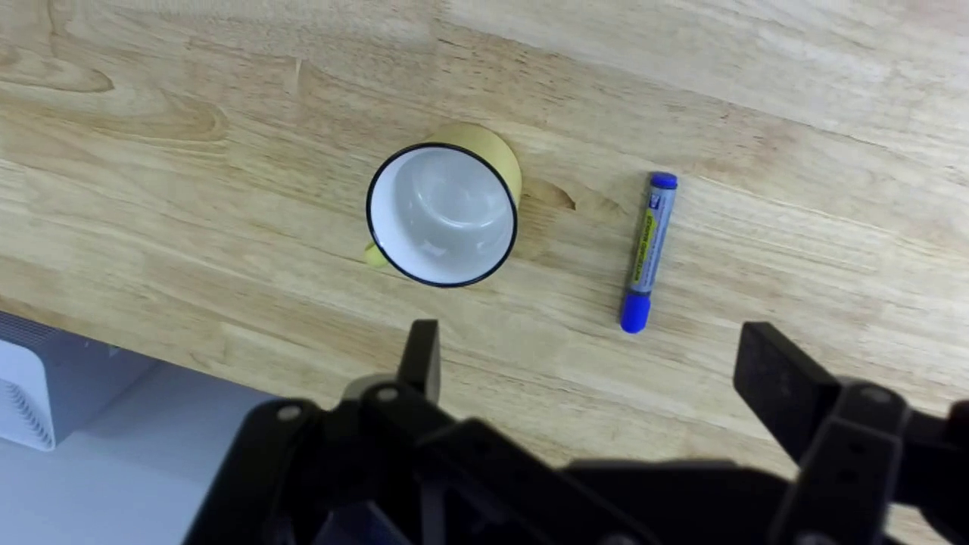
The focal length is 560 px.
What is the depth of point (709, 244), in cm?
41.5
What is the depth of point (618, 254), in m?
0.431
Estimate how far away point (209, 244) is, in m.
0.489
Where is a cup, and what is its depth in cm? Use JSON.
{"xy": [445, 186], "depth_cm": 42.2}
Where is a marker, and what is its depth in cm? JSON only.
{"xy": [661, 179], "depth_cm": 38.7}
